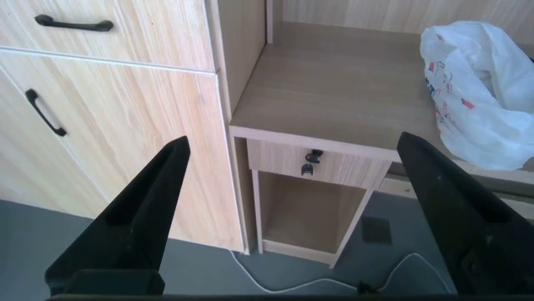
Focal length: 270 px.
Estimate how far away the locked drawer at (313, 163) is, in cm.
55.9
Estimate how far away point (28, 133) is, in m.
0.705
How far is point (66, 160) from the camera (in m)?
0.771
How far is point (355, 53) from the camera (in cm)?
68.5
